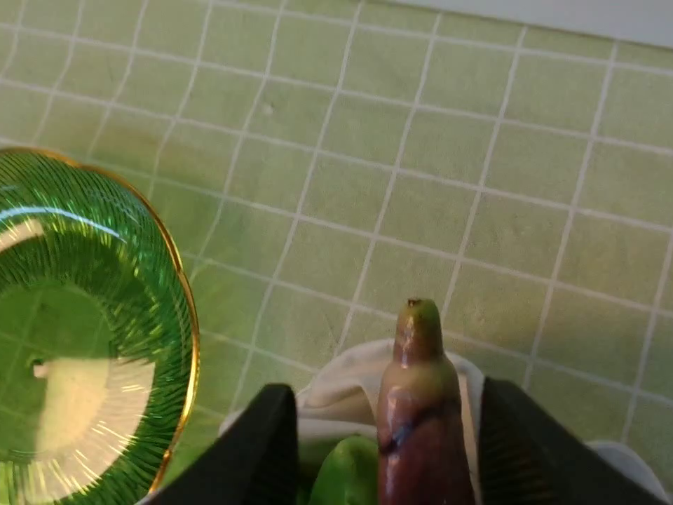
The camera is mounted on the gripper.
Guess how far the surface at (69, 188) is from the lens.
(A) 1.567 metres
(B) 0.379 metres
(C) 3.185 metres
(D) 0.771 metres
B
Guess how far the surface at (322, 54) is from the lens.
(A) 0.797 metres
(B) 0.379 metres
B
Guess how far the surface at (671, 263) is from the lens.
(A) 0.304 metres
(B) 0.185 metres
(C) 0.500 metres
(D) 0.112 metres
A
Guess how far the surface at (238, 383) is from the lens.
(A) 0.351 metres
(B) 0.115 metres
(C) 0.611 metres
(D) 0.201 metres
A
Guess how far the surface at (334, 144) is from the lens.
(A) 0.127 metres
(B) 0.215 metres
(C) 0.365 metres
C
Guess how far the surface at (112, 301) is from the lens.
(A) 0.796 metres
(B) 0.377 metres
B
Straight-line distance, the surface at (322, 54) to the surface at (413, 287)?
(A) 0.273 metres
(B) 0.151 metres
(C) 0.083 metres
B
